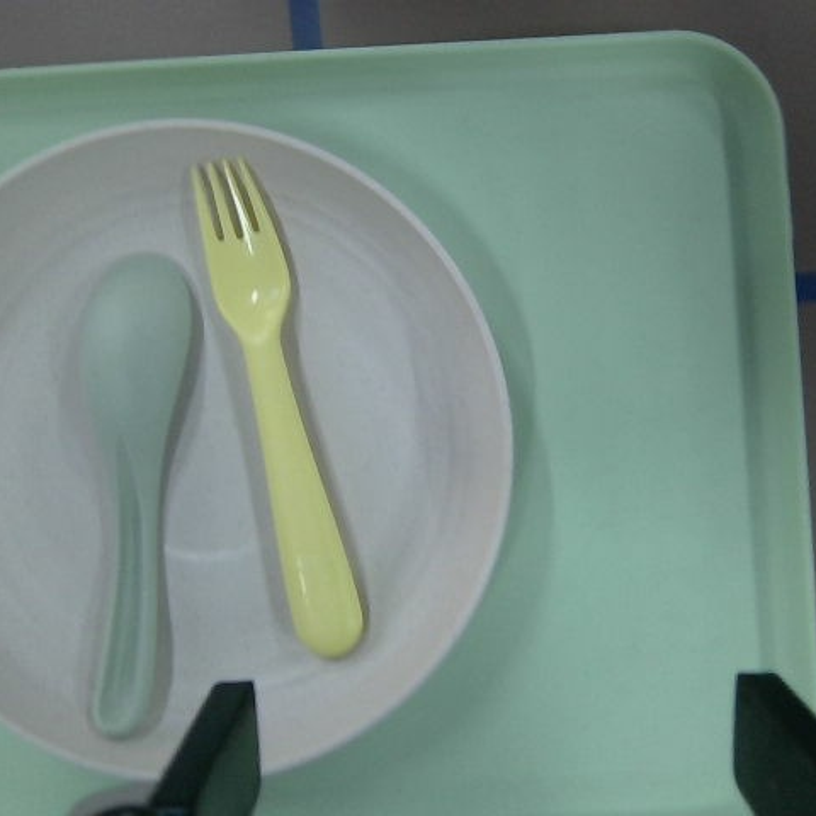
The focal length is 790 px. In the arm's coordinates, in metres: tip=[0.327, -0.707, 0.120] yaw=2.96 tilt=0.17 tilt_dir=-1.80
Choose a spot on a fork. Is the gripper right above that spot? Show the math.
Fork: pixel (245, 254)
Where the gripper would land: (470, 609)
Gap right in the image ≈ -0.071 m
Gap up in the image ≈ 0.118 m
Image right, in the arm's axes = (cos(yaw), sin(yaw)) = (cos(2.96), sin(2.96)) = (-0.984, 0.181)
Image up, in the arm's axes = (-sin(yaw), cos(yaw)) = (-0.181, -0.984)
Move = gap right * image right + gap up * image up = -0.071 * (-0.984, 0.181) + 0.118 * (-0.181, -0.984) = (0.049, -0.129) m
New position = tip + move = (0.327, -0.707) + (0.049, -0.129) = (0.376, -0.836) m
Length of the move = sqrt(0.049^2 + (-0.129)^2) = 0.138 m
Lined up (within 0.02 m)? 0.138 >= 0.02, so no
